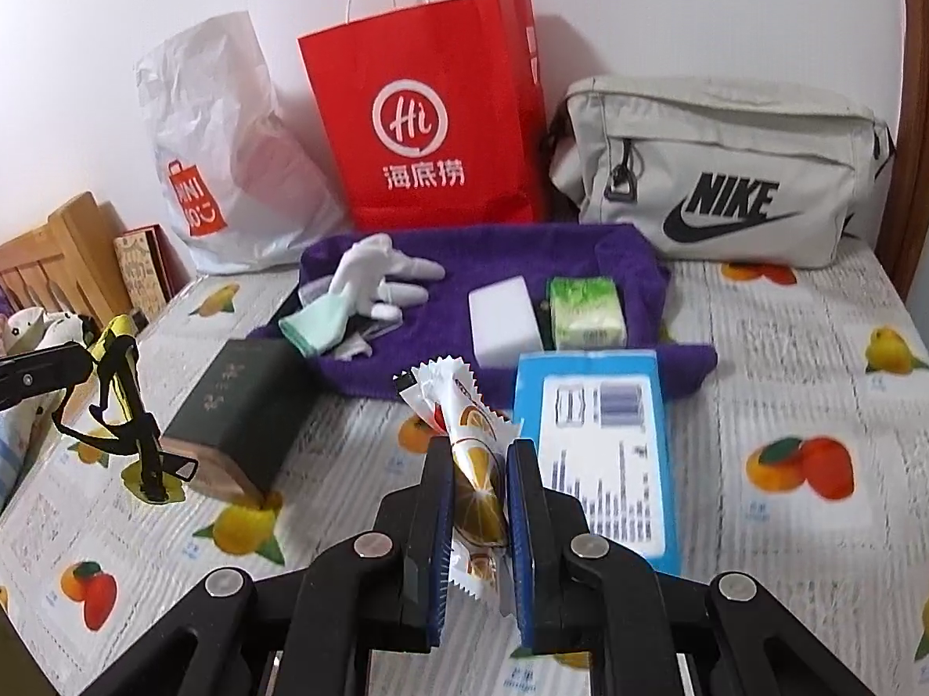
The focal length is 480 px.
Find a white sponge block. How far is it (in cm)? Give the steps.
Location: (503, 321)
Opposite edges: (472, 333), (534, 316)
Apparent span = sqrt((534 - 472)**2 + (333 - 316)**2) = 64 px
True span ~ 5.0 cm
Distance from the camera = focal length * true span / apparent span = 480 * 5.0 / 64 = 37.5 cm
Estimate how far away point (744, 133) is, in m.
0.38
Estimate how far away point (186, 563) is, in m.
0.27
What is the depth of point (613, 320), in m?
0.35
